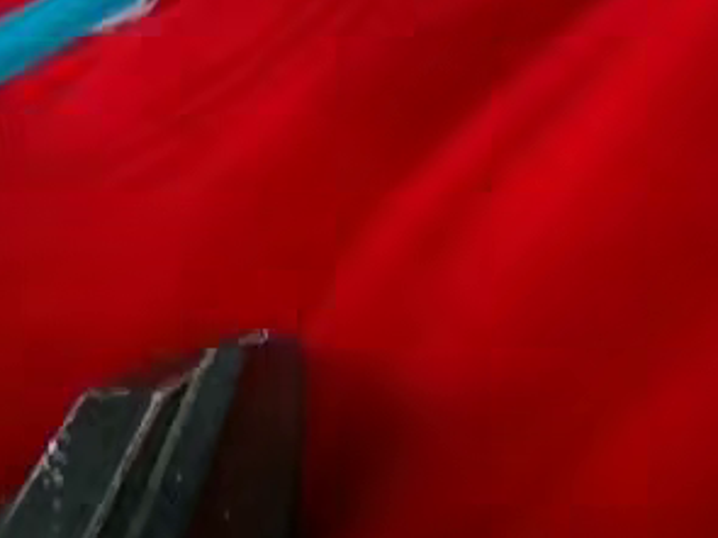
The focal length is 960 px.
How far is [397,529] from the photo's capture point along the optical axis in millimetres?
87

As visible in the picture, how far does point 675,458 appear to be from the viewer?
88mm

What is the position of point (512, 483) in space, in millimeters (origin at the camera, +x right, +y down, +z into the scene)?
(15, 20, 90)

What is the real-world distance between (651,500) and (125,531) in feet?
0.16

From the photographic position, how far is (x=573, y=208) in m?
0.10

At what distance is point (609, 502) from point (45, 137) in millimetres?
95

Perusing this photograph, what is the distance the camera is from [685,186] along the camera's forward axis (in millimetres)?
101

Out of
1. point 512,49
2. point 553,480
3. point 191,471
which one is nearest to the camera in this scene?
point 191,471

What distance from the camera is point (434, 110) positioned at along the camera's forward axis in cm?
12.0

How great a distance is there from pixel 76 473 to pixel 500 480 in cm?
4.0

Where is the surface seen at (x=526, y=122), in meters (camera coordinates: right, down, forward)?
(0.020, -0.017, 0.112)

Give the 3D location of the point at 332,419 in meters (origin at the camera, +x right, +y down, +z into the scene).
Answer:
(-0.002, 0.015, 0.095)

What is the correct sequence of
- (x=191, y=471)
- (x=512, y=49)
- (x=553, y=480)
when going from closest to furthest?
(x=191, y=471)
(x=553, y=480)
(x=512, y=49)

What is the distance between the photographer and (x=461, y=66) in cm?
12.3

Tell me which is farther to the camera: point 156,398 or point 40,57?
point 40,57

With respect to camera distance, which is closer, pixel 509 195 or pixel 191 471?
pixel 191 471

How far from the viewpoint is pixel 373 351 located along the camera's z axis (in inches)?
3.92

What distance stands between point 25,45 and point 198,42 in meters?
0.03

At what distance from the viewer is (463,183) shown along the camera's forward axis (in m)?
0.11

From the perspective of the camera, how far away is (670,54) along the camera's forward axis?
114 millimetres

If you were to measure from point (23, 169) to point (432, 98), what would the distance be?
2.26 inches

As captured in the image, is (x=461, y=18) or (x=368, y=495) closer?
(x=368, y=495)

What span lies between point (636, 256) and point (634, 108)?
0.066 feet
